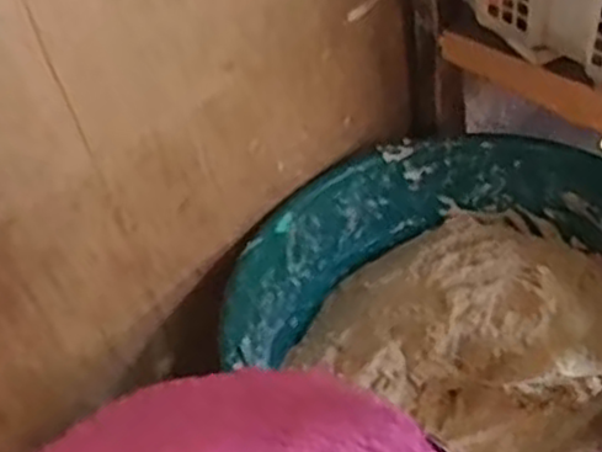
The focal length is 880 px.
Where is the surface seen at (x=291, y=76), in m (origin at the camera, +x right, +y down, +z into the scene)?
(-0.006, -0.137, 0.843)

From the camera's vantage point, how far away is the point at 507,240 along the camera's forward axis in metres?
0.90

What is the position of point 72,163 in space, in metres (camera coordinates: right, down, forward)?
(-0.168, -0.046, 0.717)

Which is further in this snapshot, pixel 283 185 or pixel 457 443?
pixel 283 185

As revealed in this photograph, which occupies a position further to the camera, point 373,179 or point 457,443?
point 373,179

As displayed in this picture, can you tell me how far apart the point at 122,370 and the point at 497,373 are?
339mm

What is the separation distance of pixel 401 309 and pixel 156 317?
22.7 centimetres

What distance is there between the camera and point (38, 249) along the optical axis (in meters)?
0.72

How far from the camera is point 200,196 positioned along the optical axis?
818mm

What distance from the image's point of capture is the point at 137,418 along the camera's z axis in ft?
2.02

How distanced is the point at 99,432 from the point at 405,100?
516mm

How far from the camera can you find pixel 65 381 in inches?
30.94

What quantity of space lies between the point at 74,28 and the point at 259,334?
309mm

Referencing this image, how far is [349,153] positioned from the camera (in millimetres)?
960

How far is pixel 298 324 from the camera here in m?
0.91

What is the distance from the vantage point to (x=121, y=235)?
77.3 cm

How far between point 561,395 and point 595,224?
0.807 feet

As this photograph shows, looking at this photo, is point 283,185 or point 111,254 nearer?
point 111,254

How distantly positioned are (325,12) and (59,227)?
1.023ft

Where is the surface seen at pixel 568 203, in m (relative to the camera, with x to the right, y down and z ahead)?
(0.283, -0.025, 0.907)

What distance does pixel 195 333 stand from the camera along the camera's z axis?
2.858 ft
